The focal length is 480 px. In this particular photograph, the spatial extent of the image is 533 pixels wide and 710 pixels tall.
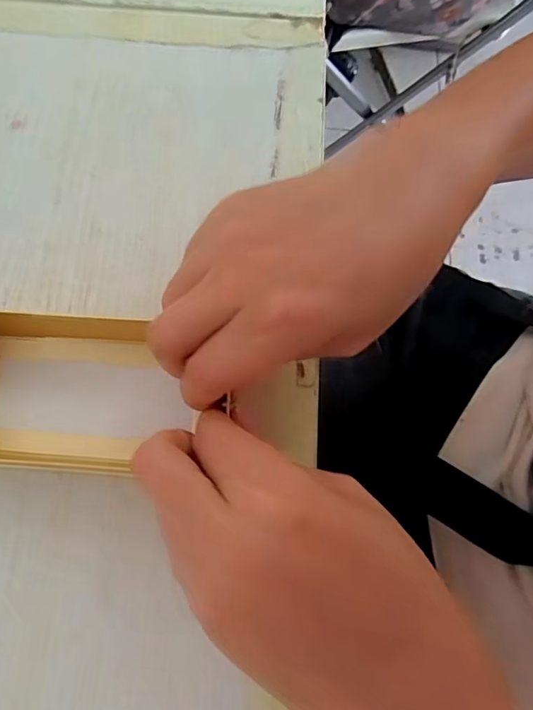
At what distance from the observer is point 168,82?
0.247 meters

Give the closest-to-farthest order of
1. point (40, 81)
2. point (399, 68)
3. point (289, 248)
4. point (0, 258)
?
1. point (289, 248)
2. point (0, 258)
3. point (40, 81)
4. point (399, 68)

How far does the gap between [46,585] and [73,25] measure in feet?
0.957

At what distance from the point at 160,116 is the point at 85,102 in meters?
0.042

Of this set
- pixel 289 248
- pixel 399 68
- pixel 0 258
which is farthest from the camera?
pixel 399 68

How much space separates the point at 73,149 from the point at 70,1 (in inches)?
4.10

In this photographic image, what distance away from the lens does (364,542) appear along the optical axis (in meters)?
0.147

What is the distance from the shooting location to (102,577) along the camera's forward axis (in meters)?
0.188

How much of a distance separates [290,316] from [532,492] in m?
0.241

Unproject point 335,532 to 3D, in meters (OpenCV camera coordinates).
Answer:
(0.016, 0.047, 0.142)

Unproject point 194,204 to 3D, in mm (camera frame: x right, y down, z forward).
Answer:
(-39, -77, 234)

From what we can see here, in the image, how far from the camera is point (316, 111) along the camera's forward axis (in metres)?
0.260

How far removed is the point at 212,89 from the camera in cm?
25.1

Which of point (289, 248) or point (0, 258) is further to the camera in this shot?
point (0, 258)

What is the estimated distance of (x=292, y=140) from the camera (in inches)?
9.94

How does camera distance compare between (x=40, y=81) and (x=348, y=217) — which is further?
(x=40, y=81)

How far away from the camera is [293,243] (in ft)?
0.515

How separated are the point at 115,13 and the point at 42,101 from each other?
0.073 meters

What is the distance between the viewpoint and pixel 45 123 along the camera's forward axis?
0.229m

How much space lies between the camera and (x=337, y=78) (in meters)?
0.762

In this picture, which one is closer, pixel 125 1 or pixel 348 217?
pixel 348 217

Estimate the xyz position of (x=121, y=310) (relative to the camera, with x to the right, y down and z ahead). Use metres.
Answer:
(-0.069, -0.022, 0.210)
